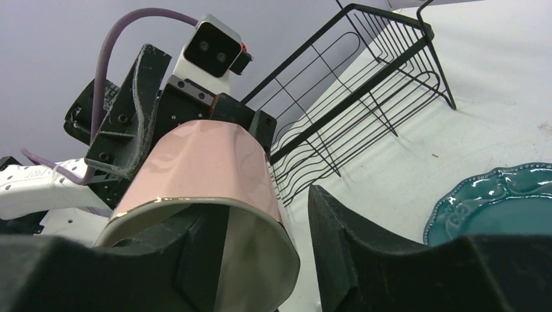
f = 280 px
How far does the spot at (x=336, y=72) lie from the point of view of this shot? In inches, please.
30.8
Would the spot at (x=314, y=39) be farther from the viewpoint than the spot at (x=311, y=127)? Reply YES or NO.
YES
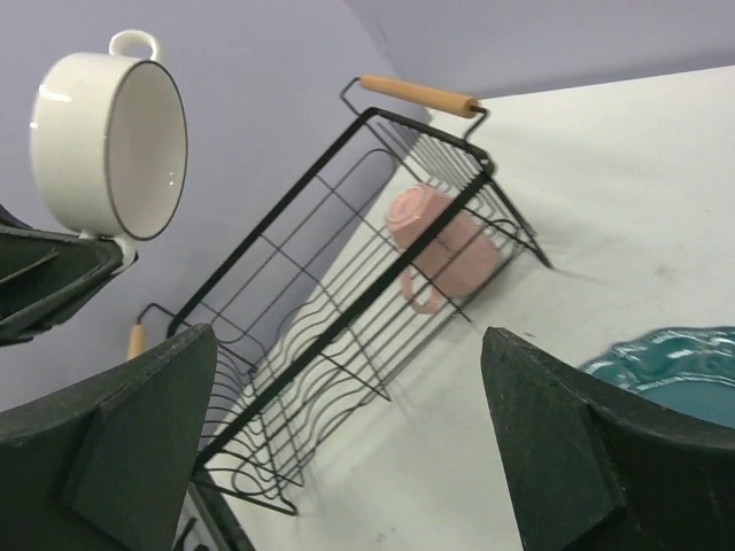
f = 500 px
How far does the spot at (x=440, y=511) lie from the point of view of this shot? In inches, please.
17.3
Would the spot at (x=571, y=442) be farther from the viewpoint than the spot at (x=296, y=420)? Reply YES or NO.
NO
